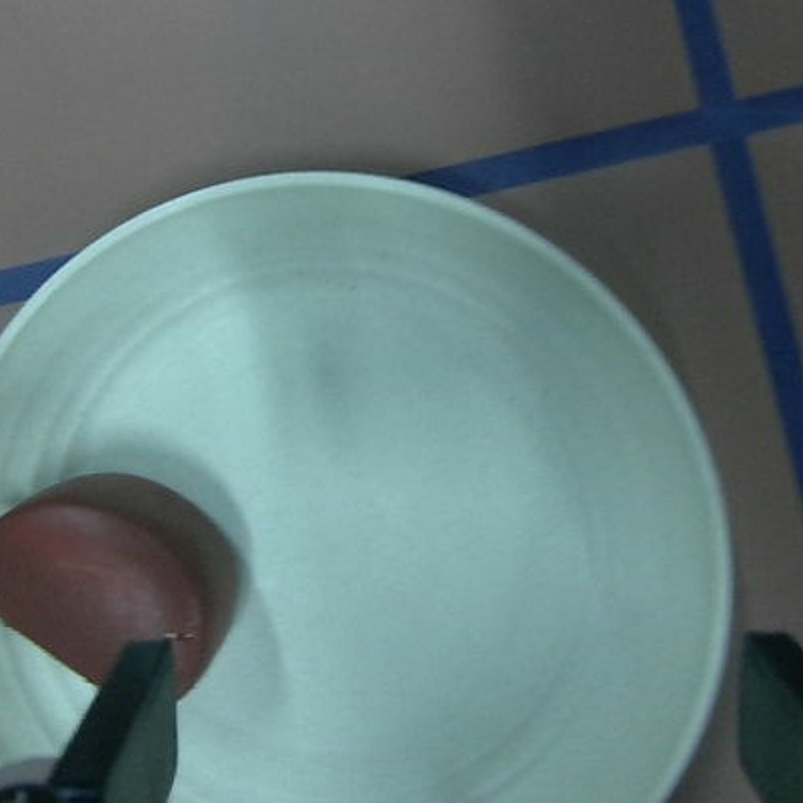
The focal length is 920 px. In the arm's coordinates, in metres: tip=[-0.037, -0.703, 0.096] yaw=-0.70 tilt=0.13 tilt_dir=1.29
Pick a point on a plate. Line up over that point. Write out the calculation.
Plate: pixel (442, 448)
Going straight down, the gripper lands at: (443, 544)
Gap right in the image ≈ 0.000 m
Gap up in the image ≈ 0.026 m
Image right, in the arm's axes = (cos(yaw), sin(yaw)) = (cos(-0.70), sin(-0.70)) = (0.765, -0.644)
Image up, in the arm's axes = (-sin(yaw), cos(yaw)) = (0.644, 0.765)
Move = gap right × image right + gap up × image up = 0.000 × (0.765, -0.644) + 0.026 × (0.644, 0.765) = (0.017, 0.020) m
Goal = tip + move = (-0.037, -0.703) + (0.017, 0.020) = (-0.020, -0.683) m
Distance to move = √(0.017² + 0.020²) = 0.026 m
Lined up before moving (within 0.02 m)? 0.026 ≥ 0.02, so no
